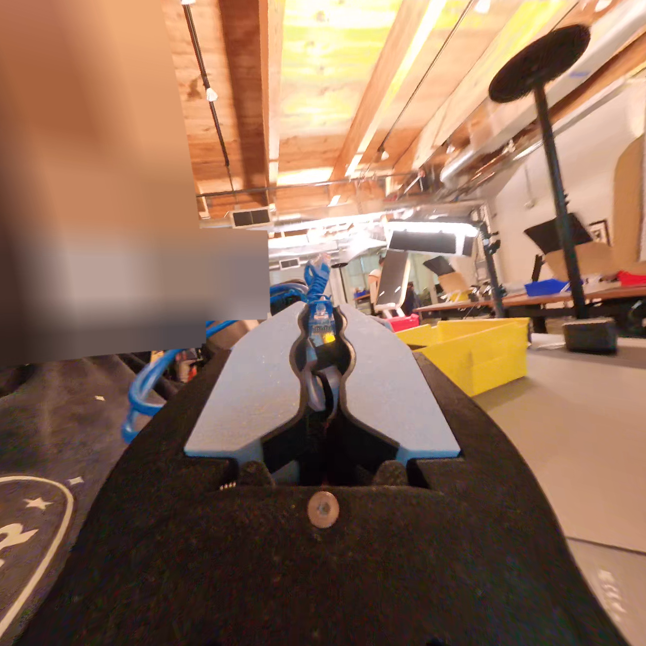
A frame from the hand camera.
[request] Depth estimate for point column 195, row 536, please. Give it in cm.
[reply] Looks like 5 centimeters.
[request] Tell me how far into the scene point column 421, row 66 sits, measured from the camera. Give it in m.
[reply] Close to 3.08 meters.
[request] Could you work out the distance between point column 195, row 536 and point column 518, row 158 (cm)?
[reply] 645 centimeters or so.
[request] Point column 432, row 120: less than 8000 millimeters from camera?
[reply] Yes
